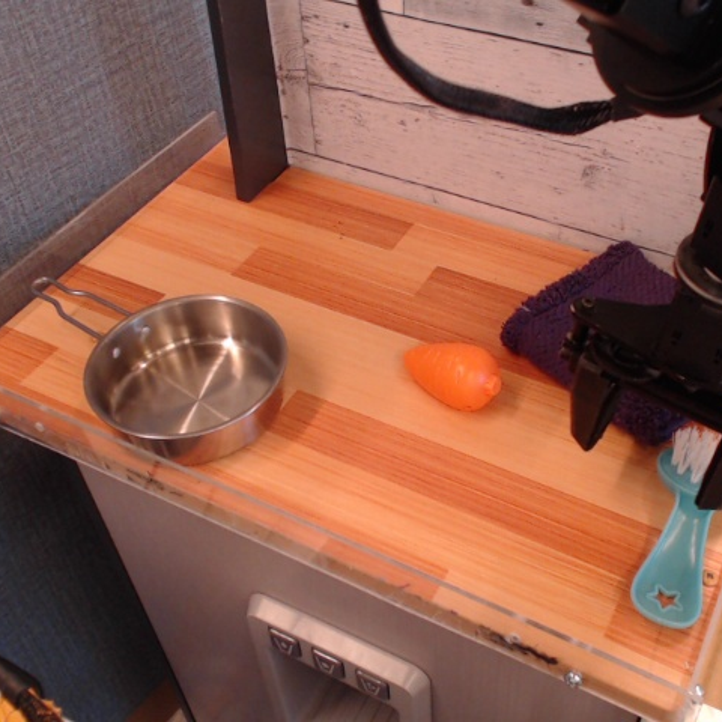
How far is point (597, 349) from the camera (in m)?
0.364
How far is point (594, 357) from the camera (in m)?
0.362
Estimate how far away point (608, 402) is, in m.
0.382
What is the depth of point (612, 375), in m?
0.361
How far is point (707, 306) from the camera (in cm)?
31.7
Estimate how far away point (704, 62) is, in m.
0.199
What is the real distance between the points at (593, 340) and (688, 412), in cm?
4.6
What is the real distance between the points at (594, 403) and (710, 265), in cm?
8.4
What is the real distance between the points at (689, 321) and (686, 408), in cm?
4.8
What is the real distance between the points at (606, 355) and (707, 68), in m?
0.174
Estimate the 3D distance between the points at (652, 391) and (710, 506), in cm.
5.4
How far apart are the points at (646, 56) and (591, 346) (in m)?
0.170
